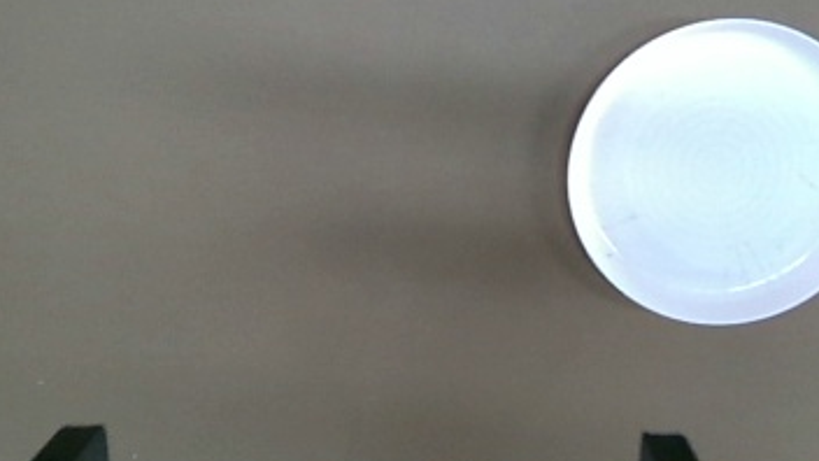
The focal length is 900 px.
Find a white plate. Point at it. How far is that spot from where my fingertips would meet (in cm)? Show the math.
Where the fingertips would meet: pixel (383, 455), depth ≈ 16.4 cm
White plate: pixel (729, 152), depth ≈ 53.8 cm
Forward = object depth - fingertip depth = 53.8 - 16.4 = 37.4 cm
Right of the fingertips ≈ 18.2 cm
Down from the fingertips ≈ -4.5 cm
Total distance = √(forward² + right² + down²) = √(37.4² + 18.2² + (-4.5)²) = 41.8 cm
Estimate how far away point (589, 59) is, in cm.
53.5
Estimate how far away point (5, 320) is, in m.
0.582
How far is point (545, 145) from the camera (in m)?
0.546
